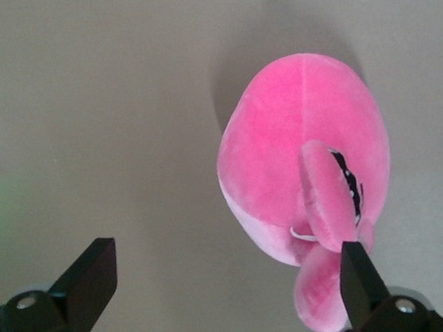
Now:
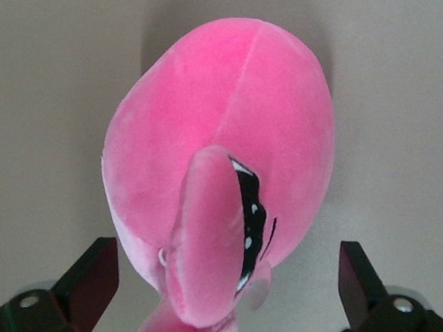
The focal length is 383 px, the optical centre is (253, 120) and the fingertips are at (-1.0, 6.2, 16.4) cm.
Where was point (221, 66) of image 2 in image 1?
[287, 93]
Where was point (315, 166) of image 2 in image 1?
[375, 140]
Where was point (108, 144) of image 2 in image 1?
[226, 172]
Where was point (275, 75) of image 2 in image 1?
[326, 87]
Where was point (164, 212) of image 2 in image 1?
[286, 199]
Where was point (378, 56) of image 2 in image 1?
[393, 50]
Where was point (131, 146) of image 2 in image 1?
[246, 166]
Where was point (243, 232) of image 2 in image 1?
[348, 185]
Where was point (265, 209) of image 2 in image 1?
[353, 175]
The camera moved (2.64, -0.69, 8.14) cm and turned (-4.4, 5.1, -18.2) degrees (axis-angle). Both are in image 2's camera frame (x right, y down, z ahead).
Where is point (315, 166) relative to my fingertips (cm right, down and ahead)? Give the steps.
Match in image 1: (375, 140)
Lens distortion: small, but the parallax is too slight for a reliable depth
Depth by eye ≈ 19.1 cm
Right of the camera = (x - centre x) × depth / focal length = (315 - 253) × 19.1 / 383 = 3.1 cm
Down from the camera = (y - centre y) × depth / focal length = (166 - 120) × 19.1 / 383 = 2.3 cm
From the fingertips = (right, down, depth) - fingertips = (3.1, 2.3, 19.1) - (-1.0, 6.2, 16.4) = (4.1, -3.9, 2.7) cm
Between the fingers? no
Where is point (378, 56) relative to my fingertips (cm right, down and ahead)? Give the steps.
Match in image 1: (393, 50)
Lens distortion: small
With the camera's turn undone = (393, 50) rotated by (4.4, -5.1, 18.2) degrees = (376, 64)
Parallax in y = 64 - 56 = 8 px, too small to triangulate
Depth by eye ≈ 27.1 cm
Right of the camera = (x - centre x) × depth / focal length = (378 - 253) × 27.1 / 383 = 8.8 cm
Down from the camera = (y - centre y) × depth / focal length = (56 - 120) × 27.1 / 383 = -4.5 cm
From the fingertips = (right, down, depth) - fingertips = (8.8, -4.5, 27.1) - (-1.0, 6.2, 16.4) = (9.8, -10.7, 10.7) cm
Between the fingers? no
